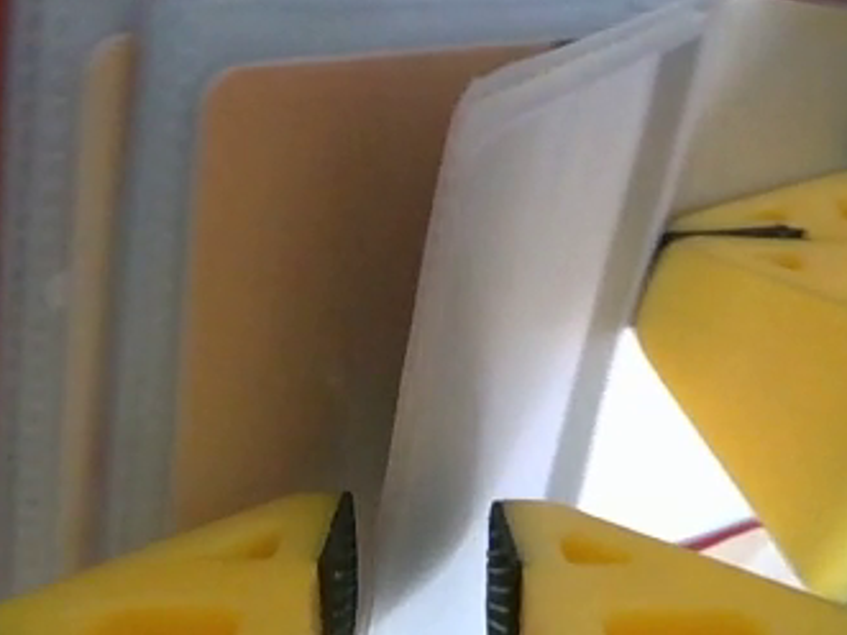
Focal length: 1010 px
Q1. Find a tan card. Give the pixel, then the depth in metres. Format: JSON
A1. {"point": [308, 298], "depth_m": 0.088}

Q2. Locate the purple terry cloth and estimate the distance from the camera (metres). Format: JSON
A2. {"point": null, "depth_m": null}

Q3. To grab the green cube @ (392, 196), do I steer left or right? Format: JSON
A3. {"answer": null}

